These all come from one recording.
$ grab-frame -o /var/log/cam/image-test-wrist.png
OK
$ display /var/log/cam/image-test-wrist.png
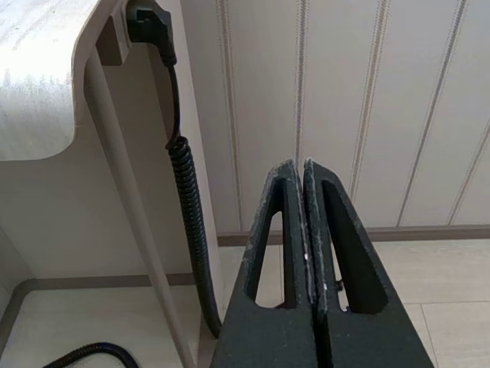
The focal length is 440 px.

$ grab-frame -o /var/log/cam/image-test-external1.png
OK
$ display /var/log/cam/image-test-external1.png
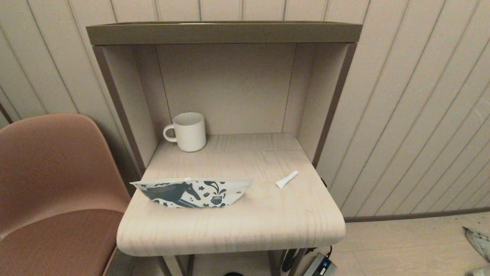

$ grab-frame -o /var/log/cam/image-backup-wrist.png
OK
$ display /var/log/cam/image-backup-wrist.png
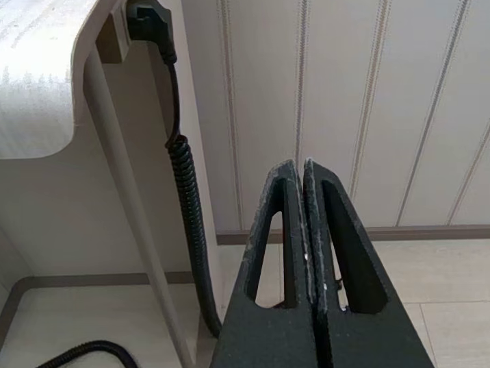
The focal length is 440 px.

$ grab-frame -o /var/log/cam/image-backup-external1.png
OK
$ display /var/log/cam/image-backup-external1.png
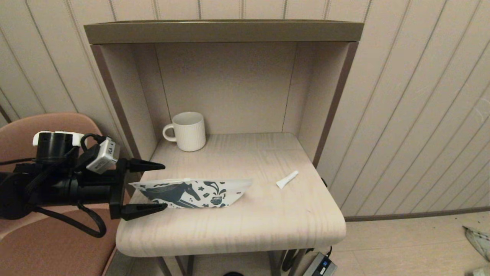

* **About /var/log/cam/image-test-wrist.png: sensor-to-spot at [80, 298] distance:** 1.101 m.
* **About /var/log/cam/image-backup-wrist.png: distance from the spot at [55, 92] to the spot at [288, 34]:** 0.521 m.
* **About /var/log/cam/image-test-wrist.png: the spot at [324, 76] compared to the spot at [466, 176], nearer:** The spot at [324, 76].
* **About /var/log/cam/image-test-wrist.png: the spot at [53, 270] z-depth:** 1.103 m.
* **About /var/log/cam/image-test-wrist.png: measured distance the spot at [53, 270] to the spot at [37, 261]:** 0.049 m.
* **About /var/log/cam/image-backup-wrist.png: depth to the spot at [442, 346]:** 0.953 m.
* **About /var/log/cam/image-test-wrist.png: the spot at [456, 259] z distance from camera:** 1.089 m.
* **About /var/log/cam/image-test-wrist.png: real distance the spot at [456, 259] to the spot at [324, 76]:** 0.628 m.
